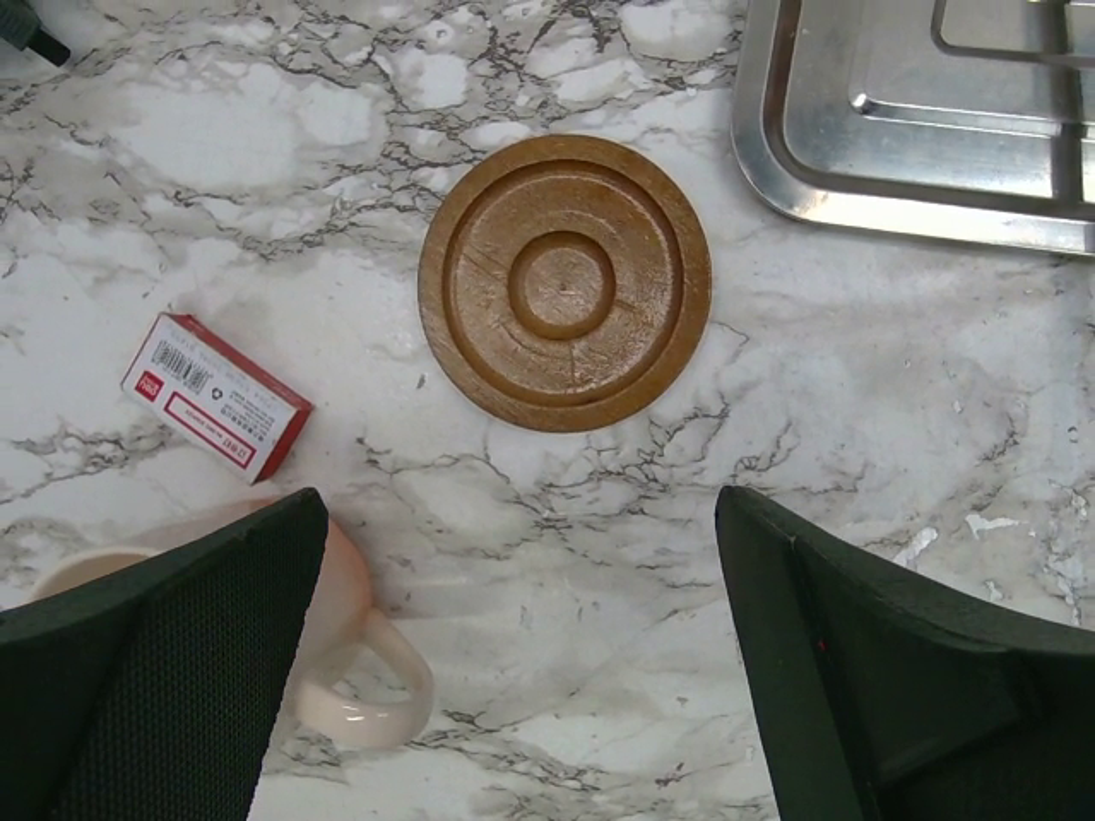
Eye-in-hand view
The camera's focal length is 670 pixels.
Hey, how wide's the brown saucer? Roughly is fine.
roughly 108 mm
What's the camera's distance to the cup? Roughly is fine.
Approximately 241 mm.
